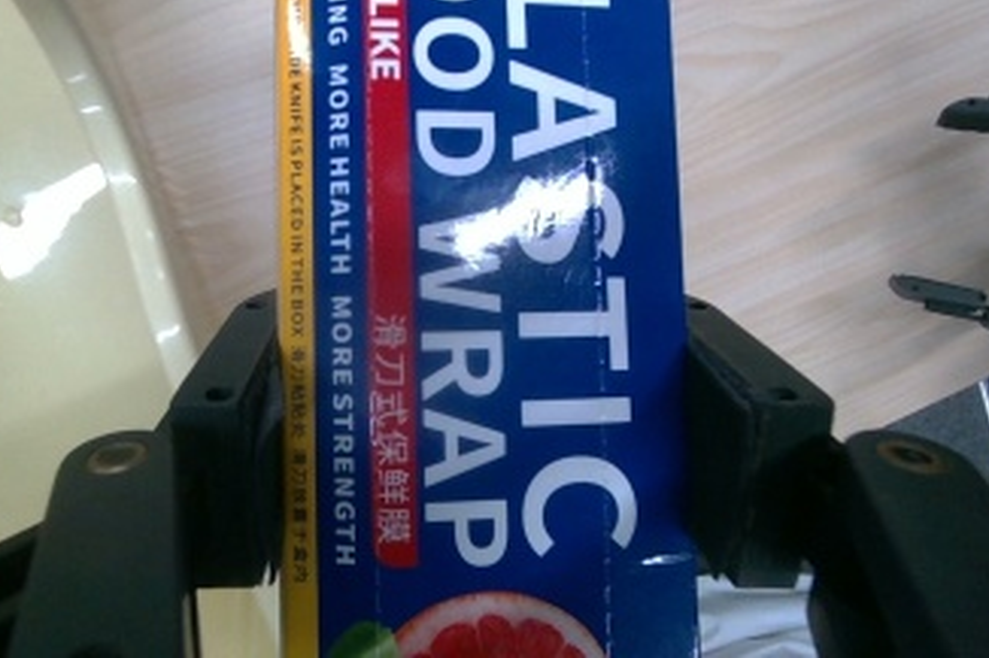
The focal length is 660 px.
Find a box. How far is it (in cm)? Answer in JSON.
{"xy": [480, 289], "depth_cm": 8.6}
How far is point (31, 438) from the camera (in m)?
0.32
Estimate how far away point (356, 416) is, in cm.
8.3
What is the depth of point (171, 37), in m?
0.32
